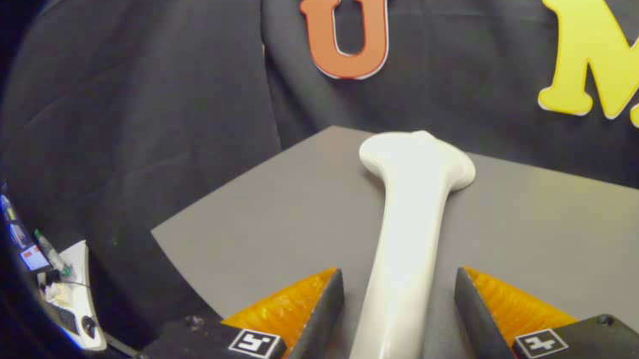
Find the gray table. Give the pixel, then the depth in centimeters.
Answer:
(602, 236), 13.4 centimeters

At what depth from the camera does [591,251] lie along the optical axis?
12.8 centimetres

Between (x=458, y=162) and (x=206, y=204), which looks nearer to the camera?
(x=458, y=162)

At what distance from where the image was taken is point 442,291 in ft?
0.498

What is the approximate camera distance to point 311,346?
0.089 m

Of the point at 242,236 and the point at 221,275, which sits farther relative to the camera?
the point at 242,236

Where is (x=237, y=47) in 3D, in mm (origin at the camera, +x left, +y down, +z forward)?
(284, -439, 715)

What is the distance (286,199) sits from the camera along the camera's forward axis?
278mm

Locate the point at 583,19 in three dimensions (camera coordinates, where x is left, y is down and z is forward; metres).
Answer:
(-0.438, -0.339, 0.223)

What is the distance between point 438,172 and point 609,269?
0.581ft

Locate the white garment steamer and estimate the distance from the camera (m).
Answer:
[406, 252], 0.148 m

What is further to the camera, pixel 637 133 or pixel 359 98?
pixel 359 98

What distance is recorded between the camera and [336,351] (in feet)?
0.412

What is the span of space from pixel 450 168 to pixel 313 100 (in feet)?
1.915

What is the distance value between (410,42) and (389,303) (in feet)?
1.890

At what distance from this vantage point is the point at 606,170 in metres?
0.339

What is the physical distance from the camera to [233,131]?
2.685ft

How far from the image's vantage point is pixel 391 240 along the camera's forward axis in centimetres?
15.8

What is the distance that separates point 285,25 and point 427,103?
0.490m
